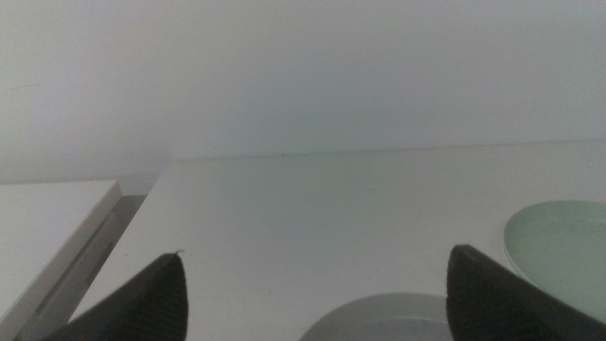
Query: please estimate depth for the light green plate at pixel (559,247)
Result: It's roughly 40.8 cm from the lens.
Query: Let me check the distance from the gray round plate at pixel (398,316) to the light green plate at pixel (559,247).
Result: The distance is about 18.5 cm.
